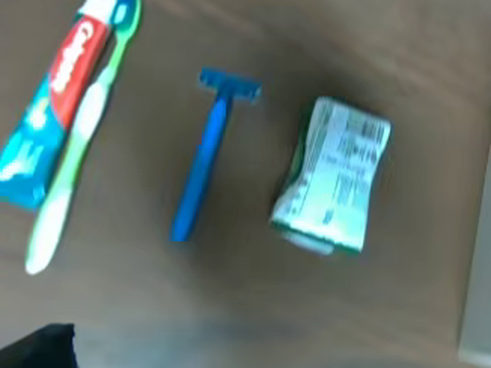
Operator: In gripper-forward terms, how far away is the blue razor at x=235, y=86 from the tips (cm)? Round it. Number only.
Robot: 25
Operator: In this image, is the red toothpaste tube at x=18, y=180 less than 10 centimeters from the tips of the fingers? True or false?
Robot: False.
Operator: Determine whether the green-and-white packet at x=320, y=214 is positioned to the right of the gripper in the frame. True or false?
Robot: True.
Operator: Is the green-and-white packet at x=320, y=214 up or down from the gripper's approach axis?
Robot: down
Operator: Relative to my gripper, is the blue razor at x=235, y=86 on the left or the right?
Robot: left
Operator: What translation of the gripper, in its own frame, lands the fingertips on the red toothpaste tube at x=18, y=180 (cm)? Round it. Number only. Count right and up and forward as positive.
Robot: [-16, -6, 18]
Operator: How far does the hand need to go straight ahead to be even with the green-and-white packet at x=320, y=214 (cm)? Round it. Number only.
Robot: 18
